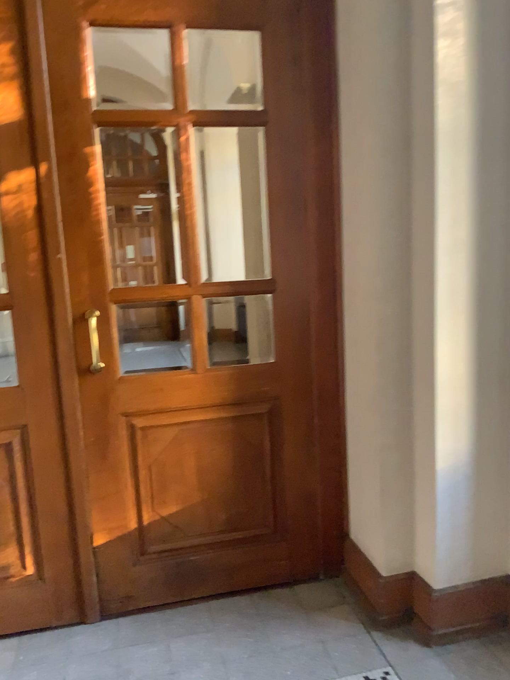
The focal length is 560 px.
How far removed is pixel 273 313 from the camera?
2484mm

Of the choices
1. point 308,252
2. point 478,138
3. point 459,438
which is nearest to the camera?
point 478,138

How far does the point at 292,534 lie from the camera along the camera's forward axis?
2.66 metres

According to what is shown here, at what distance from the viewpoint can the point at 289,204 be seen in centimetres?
242

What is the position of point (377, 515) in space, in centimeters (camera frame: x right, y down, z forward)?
(51, 76, 235)

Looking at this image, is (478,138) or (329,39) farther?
(329,39)

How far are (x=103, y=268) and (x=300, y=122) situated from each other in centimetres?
103

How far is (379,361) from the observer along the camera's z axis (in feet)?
7.24

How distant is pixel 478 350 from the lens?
214cm

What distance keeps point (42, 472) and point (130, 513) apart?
42 cm

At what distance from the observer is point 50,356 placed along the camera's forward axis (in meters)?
2.27

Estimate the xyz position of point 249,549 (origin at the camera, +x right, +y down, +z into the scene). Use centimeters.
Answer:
(-2, 101, 262)

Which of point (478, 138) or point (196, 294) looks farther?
point (196, 294)

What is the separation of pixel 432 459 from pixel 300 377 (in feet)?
2.22

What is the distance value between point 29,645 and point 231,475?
3.50 feet

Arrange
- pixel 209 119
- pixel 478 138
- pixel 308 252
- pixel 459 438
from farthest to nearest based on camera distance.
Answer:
pixel 308 252 > pixel 209 119 > pixel 459 438 > pixel 478 138

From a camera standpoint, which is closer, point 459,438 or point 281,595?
point 459,438

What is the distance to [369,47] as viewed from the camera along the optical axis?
2.10 m

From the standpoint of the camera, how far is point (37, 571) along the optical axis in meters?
2.39

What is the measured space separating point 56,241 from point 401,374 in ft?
4.79

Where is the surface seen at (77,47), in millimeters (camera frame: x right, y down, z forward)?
(-675, -1087, 2150)

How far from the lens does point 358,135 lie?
2223mm

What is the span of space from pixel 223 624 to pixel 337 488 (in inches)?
30.3
